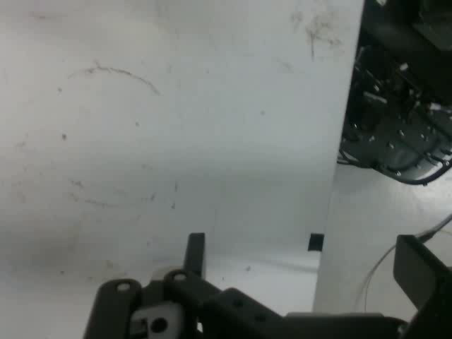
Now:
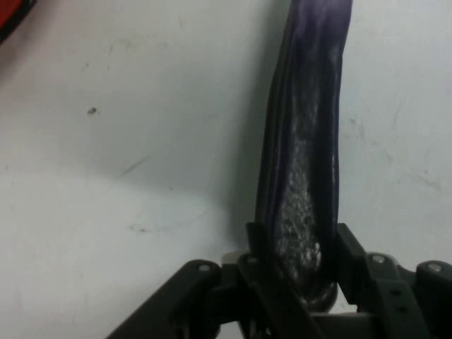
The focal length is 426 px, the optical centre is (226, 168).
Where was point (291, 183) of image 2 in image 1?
out of view
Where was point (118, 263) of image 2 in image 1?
[25, 48]
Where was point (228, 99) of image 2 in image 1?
out of view
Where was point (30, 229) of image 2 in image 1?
out of view
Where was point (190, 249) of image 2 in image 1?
[83, 35]
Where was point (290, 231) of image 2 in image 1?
out of view
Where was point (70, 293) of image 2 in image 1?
out of view
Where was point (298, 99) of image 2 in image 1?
out of view
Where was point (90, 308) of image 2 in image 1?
[8, 86]
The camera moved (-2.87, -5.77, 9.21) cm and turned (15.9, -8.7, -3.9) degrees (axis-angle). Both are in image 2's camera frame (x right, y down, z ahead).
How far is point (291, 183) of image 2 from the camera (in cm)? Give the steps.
In image 1: out of view, so can't triangulate
Estimated depth ~ 17.7 cm
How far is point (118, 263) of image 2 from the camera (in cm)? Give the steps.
In image 1: (25, 48)
Lens distortion: small
Corrected for the turn = (25, 48) rotated by (-15.9, 8.7, 3.9) degrees = (110, 163)
Parallax in y = 163 - 263 = -100 px
Pixels from centre = 163 - 168 = -5 px
Depth = (focal length * move down - pixels from centre * move ahead) / parallax = (426 * (-5.77) - (-5) * 9.21) / (-100) = (-2458.02 - (-46.05)) / (-100) = -2411.97 / (-100) = 24.1 cm
